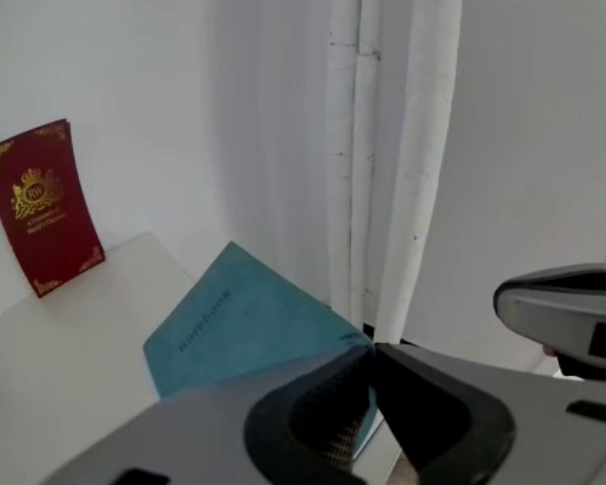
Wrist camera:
How far away from the viewer does the spot at pixel (x=361, y=200) sit? (in millimetres) Return JSON. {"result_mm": 445}
Is it the spot at pixel (x=254, y=125) or the spot at pixel (x=218, y=96) that's closer to the camera? Return JSON. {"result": "spot at pixel (x=218, y=96)"}
Tell me how far it is between the spot at pixel (x=416, y=149) and the spot at pixel (x=361, y=200). (in millimetres) Return JSON. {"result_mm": 161}
which is nearer, the spot at pixel (x=416, y=149) or the spot at pixel (x=321, y=175)
Return JSON. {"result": "spot at pixel (x=416, y=149)"}
depth of the spot at pixel (x=350, y=261)
(in millimetres) Return JSON. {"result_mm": 544}
please estimate depth for the spot at pixel (x=217, y=134)
(in millimetres) Return JSON. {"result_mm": 520}
Could you tell me how far apart the spot at pixel (x=217, y=134) and the spot at pixel (x=321, y=175) really are? (in millimetres) Return JSON. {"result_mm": 384}
